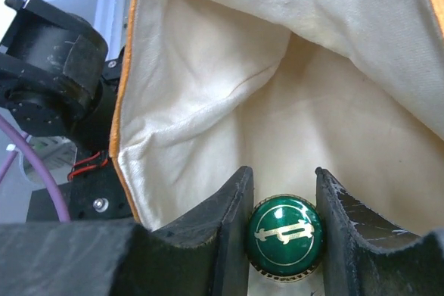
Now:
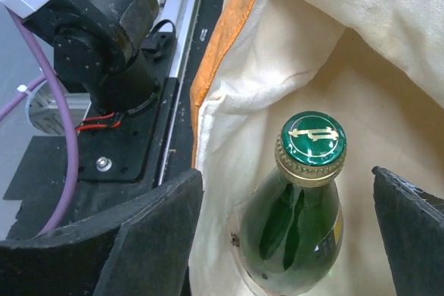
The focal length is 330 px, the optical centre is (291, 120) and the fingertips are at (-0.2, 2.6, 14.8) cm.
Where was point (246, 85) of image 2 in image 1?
[186, 109]
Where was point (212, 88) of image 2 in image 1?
[125, 135]
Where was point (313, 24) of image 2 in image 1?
[254, 22]
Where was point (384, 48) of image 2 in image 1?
[320, 38]
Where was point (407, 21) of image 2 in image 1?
[327, 10]
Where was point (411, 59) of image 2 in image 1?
[348, 46]
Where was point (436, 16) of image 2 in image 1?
[349, 2]
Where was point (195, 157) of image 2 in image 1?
[134, 203]
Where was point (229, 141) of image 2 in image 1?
[190, 165]
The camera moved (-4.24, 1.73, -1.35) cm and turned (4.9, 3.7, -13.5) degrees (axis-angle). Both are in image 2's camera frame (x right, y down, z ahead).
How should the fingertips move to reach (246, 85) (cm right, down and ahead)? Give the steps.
Match in image 1: (186, 109)
Lens distortion: small
Without the rotation = (186, 109) rotated by (-4.9, -3.7, 13.5) degrees = (165, 110)
Shift in x = 165 - 246 = -81 px
Pixels from centre = 165 - 291 = -126 px
Depth = (focal length × move right - pixels from centre × move ahead) / shift = (330 × (-4.24) - (-126) × (-1.35)) / (-81) = (-1399.2 - 170.1) / (-81) = -1569.3 / (-81) = 19.4 cm
Right of the camera = (x - centre x) × depth / focal length = (246 - 291) × 19.4 / 330 = -2.6 cm
Down from the camera = (y - centre y) × depth / focal length = (85 - 120) × 19.4 / 330 = -2.1 cm
From the fingertips = (right, down, depth) - fingertips = (-2.6, -2.1, 19.4) - (-0.2, 2.6, 14.8) = (-2.4, -4.7, 4.6) cm
Would the fingertips close on that exact spot? no
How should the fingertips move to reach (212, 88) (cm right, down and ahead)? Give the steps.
Match in image 1: (125, 135)
Lens distortion: small
Without the rotation = (125, 135) rotated by (-4.9, -3.7, 13.5) degrees = (95, 121)
Shift in x = 95 - 212 = -117 px
Pixels from centre = 95 - 291 = -196 px
Depth = (focal length × move right - pixels from centre × move ahead) / shift = (330 × (-4.24) - (-196) × (-1.35)) / (-117) = (-1399.2 - 264.6) / (-117) = -1663.8 / (-117) = 14.2 cm
Right of the camera = (x - centre x) × depth / focal length = (212 - 291) × 14.2 / 330 = -3.4 cm
Down from the camera = (y - centre y) × depth / focal length = (88 - 120) × 14.2 / 330 = -1.4 cm
From the fingertips = (right, down, depth) - fingertips = (-3.4, -1.4, 14.2) - (-0.2, 2.6, 14.8) = (-3.2, -4.0, -0.6) cm
Would the fingertips close on that exact spot? no
